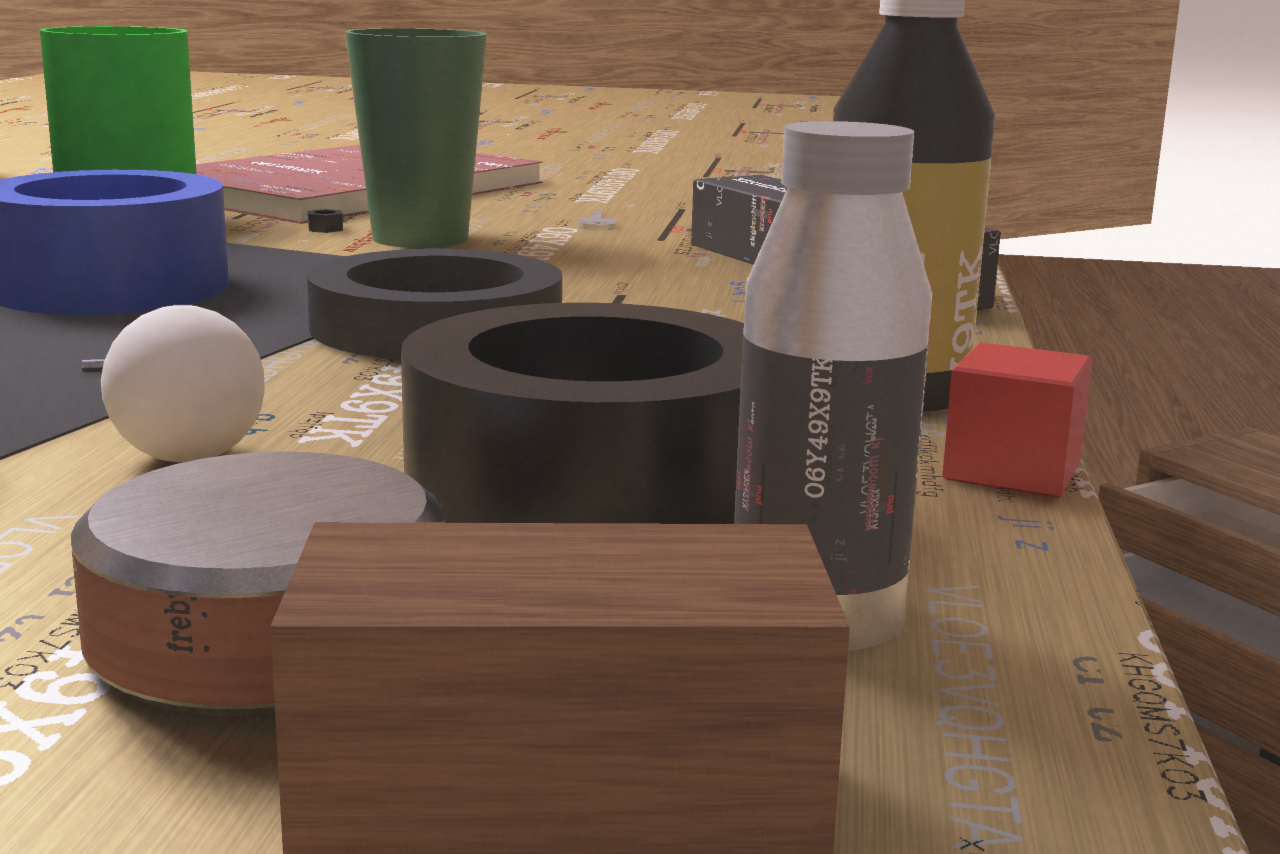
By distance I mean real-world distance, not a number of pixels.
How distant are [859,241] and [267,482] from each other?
0.154m

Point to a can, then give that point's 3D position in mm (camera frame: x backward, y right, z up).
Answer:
(214, 568), at (-319, -90, -30)

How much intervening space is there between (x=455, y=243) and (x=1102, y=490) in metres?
1.006

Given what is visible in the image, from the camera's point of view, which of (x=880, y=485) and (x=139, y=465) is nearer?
(x=880, y=485)

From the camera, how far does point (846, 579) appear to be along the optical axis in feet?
1.186

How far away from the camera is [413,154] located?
81.2 centimetres

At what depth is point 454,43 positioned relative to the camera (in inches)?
31.38

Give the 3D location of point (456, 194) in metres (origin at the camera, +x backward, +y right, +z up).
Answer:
(-0.832, -0.101, 0.128)

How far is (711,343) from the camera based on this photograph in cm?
46.5

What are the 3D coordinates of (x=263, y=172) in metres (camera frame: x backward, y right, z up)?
(-0.982, -0.245, 0.165)

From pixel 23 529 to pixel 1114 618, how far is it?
301 millimetres

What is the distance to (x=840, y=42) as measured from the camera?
463.6 cm

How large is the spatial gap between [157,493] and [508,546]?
11.2cm

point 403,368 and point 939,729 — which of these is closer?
point 939,729

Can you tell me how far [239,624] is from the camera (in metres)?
0.318

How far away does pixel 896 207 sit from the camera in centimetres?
34.7

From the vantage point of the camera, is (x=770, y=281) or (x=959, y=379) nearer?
(x=770, y=281)

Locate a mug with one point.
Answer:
[119,98]

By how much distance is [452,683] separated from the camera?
262 millimetres
